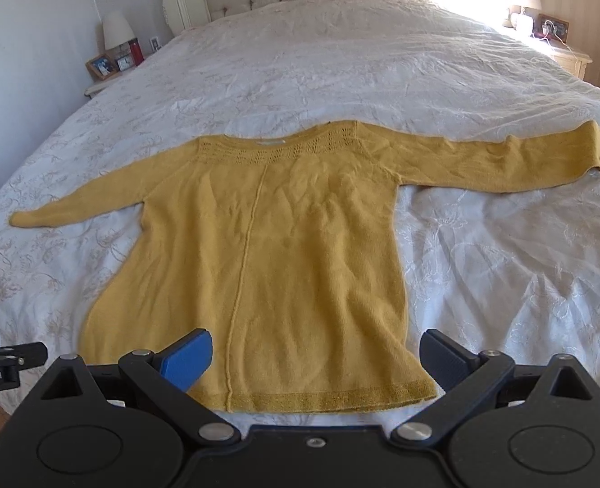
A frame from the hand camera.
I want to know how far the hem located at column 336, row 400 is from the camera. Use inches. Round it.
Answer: Maybe 11 in.
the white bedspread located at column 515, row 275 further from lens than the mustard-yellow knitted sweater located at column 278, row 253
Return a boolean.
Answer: false
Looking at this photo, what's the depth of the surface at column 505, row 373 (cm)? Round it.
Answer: The surface at column 505, row 373 sits about 7 cm away.
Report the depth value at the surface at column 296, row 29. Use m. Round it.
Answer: Approximately 1.27 m.
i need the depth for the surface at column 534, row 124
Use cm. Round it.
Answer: Depth: 46 cm.
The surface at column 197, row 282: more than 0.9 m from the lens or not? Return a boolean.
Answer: false
